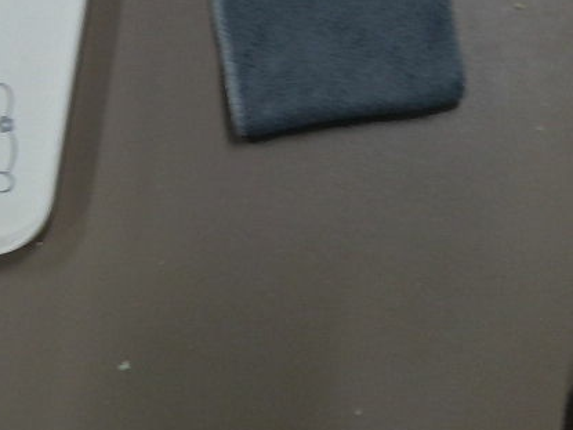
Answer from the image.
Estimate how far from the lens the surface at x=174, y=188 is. Approximately 344 mm
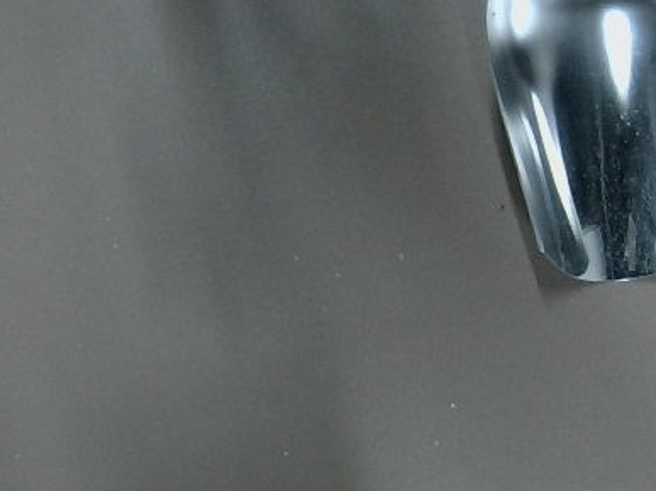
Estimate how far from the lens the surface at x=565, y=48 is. Approximately 291 mm
